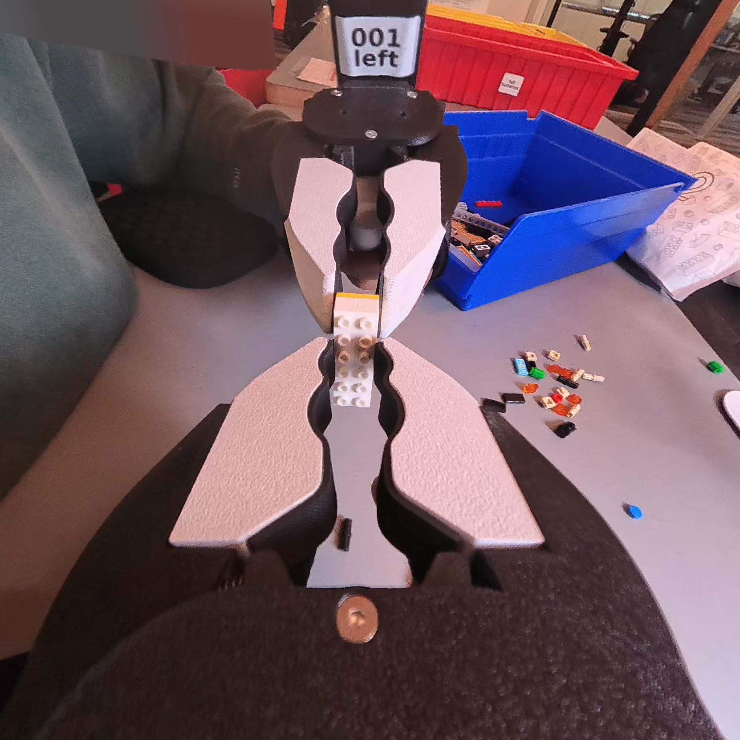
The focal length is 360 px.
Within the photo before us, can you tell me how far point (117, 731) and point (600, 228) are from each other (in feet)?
1.433

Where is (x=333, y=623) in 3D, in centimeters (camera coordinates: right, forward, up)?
(-0.5, 4.9, -3.5)

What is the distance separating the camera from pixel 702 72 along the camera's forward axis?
435.3cm

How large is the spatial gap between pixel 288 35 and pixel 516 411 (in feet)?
9.412

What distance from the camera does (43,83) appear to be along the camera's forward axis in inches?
7.69

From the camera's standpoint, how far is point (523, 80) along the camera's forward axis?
70.7cm

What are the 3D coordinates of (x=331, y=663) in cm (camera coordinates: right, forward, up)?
(-0.5, 4.5, -3.7)

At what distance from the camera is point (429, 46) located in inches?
26.38

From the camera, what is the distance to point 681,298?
40.8cm

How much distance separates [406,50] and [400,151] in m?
0.051

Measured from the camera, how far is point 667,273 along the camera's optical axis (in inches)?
16.28

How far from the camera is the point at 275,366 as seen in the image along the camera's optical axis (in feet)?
0.361

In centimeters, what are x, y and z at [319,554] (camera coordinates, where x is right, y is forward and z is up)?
(-2.7, 18.9, -9.7)

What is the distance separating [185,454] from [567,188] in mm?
563

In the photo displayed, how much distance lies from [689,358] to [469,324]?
217 millimetres

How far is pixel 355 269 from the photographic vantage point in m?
0.224

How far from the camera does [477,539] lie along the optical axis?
0.211 ft

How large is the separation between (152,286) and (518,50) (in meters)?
0.776
